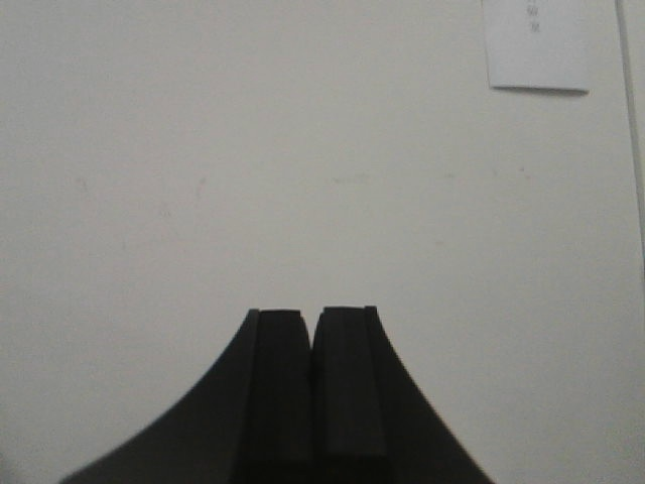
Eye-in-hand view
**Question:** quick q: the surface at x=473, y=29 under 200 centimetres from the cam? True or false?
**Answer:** True.

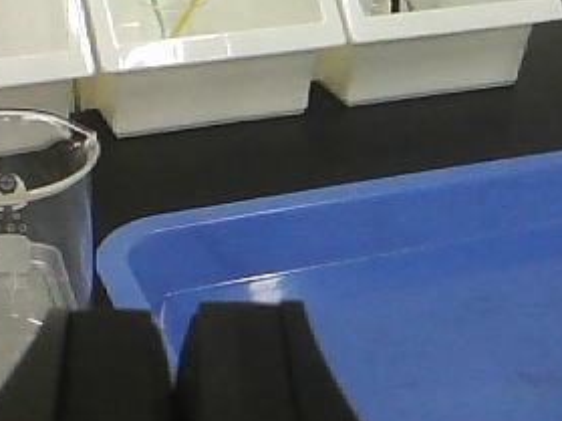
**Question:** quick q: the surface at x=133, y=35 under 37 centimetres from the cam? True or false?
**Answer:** False.

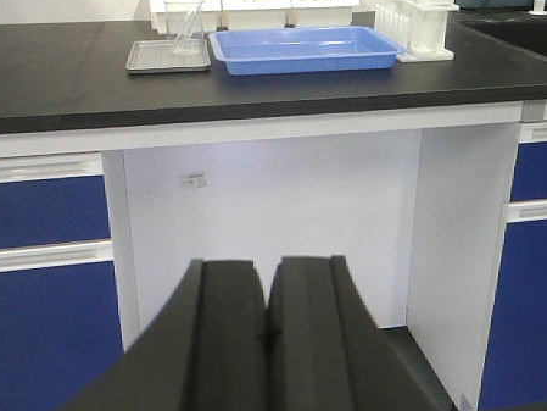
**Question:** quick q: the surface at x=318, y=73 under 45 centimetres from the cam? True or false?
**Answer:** False.

